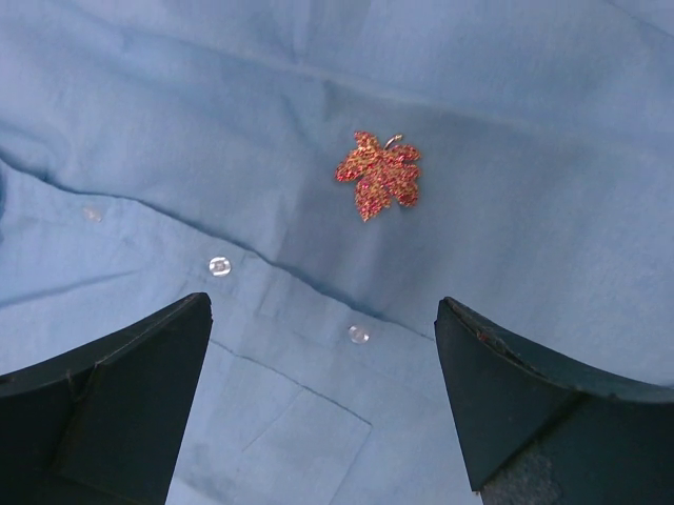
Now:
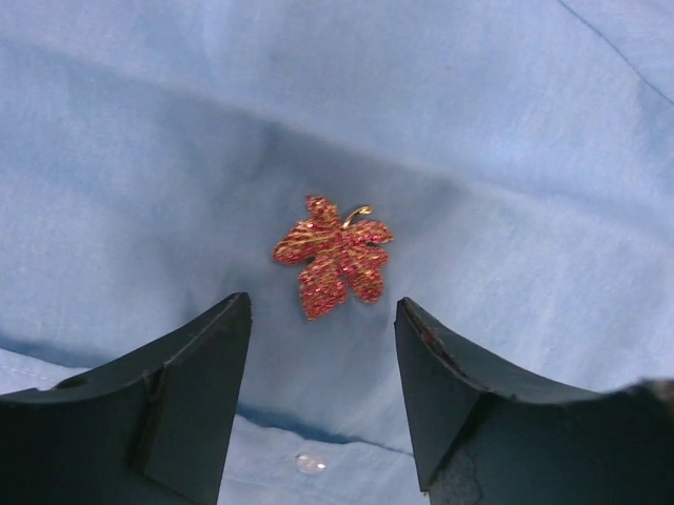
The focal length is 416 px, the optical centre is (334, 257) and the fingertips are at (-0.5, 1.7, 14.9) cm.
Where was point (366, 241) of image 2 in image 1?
[401, 160]
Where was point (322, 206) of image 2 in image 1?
[366, 138]
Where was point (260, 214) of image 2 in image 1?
[327, 144]
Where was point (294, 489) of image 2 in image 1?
[347, 354]
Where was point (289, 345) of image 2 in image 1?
[348, 238]
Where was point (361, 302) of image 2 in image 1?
[402, 206]
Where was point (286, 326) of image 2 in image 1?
[346, 225]
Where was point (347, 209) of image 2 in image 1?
[386, 138]
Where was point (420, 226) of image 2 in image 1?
[443, 148]
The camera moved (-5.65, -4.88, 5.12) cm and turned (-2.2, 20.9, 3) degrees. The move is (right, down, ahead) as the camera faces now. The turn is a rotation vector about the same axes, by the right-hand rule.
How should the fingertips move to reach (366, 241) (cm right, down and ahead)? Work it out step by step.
Same point in image 1: (401, 160)
Lens distortion: small
With the camera's turn undone = (401, 160) rotated by (2.2, -20.9, -3) degrees = (242, 142)
Shift in x = 242 − 366 = -124 px
Pixels from centre = 242 − 334 = -92 px
Depth = (focal length × move right − pixels from centre × move ahead) / shift = (416 × (-5.65) − (-92) × 5.12) / (-124) = (-2350.4 − (-471.04)) / (-124) = -1879.36 / (-124) = 15.2 cm
Right of the camera = (x − centre x) × depth / focal length = (366 − 334) × 15.2 / 416 = 1.2 cm
Down from the camera = (y − centre y) × depth / focal length = (241 − 257) × 15.2 / 416 = -0.6 cm
Offset = (right, down, depth) − fingertips = (1.2, -0.6, 15.2) − (-0.5, 1.7, 14.9) = (1.7, -2.3, 0.3) cm
If I closed now, would that point be between the fingertips? no
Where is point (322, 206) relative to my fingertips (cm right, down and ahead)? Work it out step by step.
Same point in image 1: (366, 138)
Lens distortion: small
With the camera's turn undone = (366, 138) rotated by (2.2, -20.9, -3) degrees = (203, 117)
Shift in x = 203 − 322 = -119 px
Pixels from centre = 203 − 334 = -131 px
Depth = (focal length × move right − pixels from centre × move ahead) / shift = (416 × (-5.65) − (-131) × 5.12) / (-119) = (-2350.4 − (-670.72)) / (-119) = -1679.68 / (-119) = 14.1 cm
Right of the camera = (x − centre x) × depth / focal length = (322 − 334) × 14.1 / 416 = -0.4 cm
Down from the camera = (y − centre y) × depth / focal length = (206 − 257) × 14.1 / 416 = -1.7 cm
Offset = (right, down, depth) − fingertips = (-0.4, -1.7, 14.1) − (-0.5, 1.7, 14.9) = (0.1, -3.4, -0.8) cm
If I closed now, would that point be between the fingertips? no
